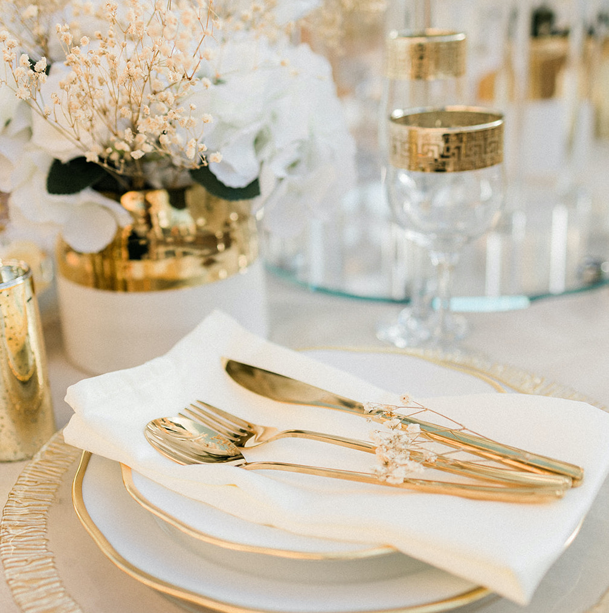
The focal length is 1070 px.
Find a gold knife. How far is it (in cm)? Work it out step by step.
Pixel: (354, 407)
Opposite edges: (225, 367), (582, 476)
Size in pixels = sqrt((582 - 225)^2 + (476 - 367)^2) = 373 px
Actual size: about 19.9 cm
Depth = focal length * actual size / size in pixels = 1070 * 19.9 / 373 = 57.1 cm
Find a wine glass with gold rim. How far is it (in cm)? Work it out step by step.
Pixel: (444, 191)
Opposite edges: (443, 347), (446, 106)
Size in pixels = sqrt((446 - 443)^2 + (347 - 106)^2) = 241 px
Actual size: about 15.1 cm
Depth = focal length * actual size / size in pixels = 1070 * 15.1 / 241 = 67.0 cm
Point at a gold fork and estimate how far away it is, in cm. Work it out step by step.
Pixel: (271, 434)
Opposite edges: (182, 415), (568, 486)
Size in pixels = sqrt((568 - 182)^2 + (486 - 415)^2) = 392 px
Actual size: about 20.2 cm
Depth = focal length * actual size / size in pixels = 1070 * 20.2 / 392 = 55.1 cm
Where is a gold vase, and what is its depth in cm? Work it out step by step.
Pixel: (161, 278)
Opposite edges: (63, 332), (254, 225)
Size in pixels = sqrt((254 - 63)^2 + (332 - 225)^2) = 219 px
Actual size: about 14.0 cm
Depth = focal length * actual size / size in pixels = 1070 * 14.0 / 219 = 68.4 cm
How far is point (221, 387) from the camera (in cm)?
60.2
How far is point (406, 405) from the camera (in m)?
0.567
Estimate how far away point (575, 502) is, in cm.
48.4
